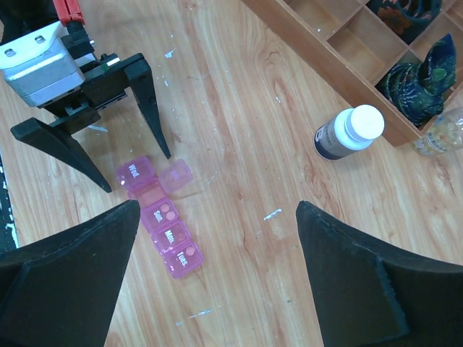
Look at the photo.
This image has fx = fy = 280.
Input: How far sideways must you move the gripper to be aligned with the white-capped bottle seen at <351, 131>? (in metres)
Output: 0.138 right
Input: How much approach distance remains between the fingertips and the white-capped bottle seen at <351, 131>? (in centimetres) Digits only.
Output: 14.8
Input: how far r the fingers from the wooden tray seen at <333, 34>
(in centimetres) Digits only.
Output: 32.9
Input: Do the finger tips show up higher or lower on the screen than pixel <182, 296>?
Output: higher
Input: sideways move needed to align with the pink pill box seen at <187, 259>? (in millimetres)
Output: 41 left
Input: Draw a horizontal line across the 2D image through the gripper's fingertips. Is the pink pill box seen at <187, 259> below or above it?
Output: below
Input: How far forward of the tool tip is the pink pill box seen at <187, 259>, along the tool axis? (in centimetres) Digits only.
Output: 4.7
